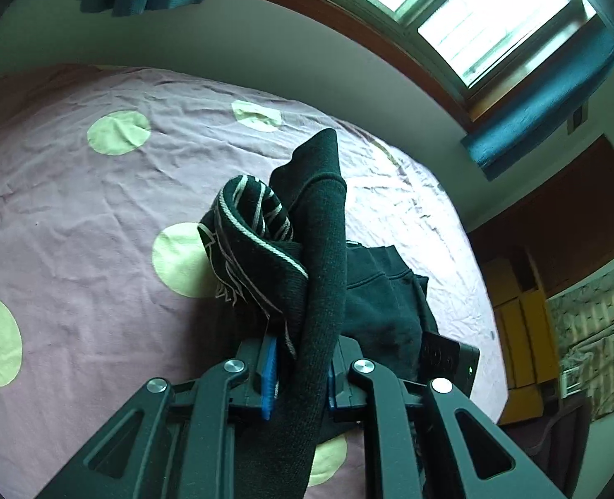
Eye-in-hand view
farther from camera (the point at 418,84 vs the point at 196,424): the point at 418,84
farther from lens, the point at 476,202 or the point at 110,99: the point at 476,202
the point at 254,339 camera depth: 9.9 centimeters
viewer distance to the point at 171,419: 6.1 centimeters
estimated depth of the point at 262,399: 7.0 centimeters
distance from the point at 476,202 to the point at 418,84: 116.1 centimeters
